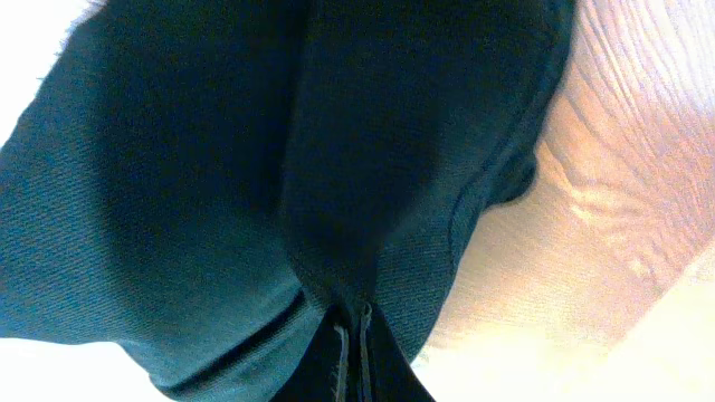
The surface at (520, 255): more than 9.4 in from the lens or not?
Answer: Yes.
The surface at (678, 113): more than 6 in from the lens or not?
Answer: Yes.
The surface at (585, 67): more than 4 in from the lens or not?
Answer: Yes.
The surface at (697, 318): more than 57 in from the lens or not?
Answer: No.
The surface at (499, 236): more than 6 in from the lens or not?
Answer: Yes.
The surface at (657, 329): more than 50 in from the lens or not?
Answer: No.
